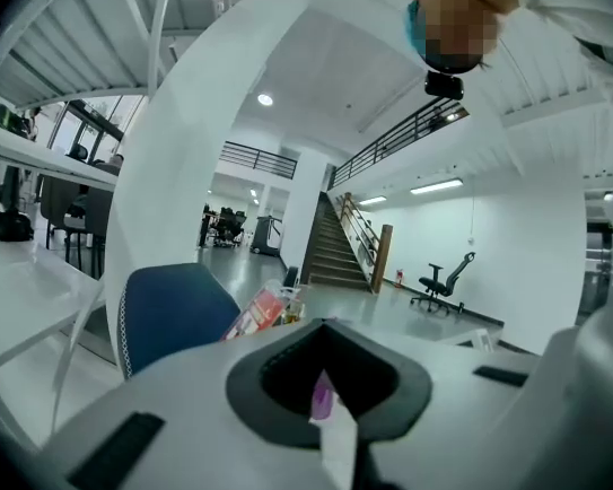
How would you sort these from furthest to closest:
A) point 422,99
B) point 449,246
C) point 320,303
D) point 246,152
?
point 246,152 → point 422,99 → point 449,246 → point 320,303

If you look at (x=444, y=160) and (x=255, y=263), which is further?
(x=255, y=263)

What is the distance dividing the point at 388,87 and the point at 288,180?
4545mm

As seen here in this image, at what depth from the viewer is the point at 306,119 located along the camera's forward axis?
18.278 feet

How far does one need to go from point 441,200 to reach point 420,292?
77.92 inches

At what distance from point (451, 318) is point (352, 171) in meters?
4.796

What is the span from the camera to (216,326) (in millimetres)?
524

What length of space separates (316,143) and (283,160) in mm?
1490

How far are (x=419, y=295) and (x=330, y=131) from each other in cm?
639.1

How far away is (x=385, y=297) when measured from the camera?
8.305 feet

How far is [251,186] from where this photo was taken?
6.166 meters

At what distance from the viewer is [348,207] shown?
451.5 cm

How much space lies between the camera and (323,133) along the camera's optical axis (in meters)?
5.868

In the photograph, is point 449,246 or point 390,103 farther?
point 390,103

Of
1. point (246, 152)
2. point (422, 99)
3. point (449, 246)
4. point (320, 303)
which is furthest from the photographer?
point (246, 152)

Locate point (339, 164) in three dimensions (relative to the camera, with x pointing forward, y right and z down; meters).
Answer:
(6.663, 1.351, -3.441)

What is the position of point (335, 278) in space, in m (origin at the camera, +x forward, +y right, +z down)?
(2.722, 0.472, 0.548)

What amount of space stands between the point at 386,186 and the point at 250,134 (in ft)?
16.850

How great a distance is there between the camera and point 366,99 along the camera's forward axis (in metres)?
4.218

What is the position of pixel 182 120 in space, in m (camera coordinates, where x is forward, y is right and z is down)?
(0.357, -0.360, -0.342)

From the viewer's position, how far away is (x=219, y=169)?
17.263 ft

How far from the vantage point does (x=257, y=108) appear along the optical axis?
5.109 m

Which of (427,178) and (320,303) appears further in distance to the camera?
(427,178)
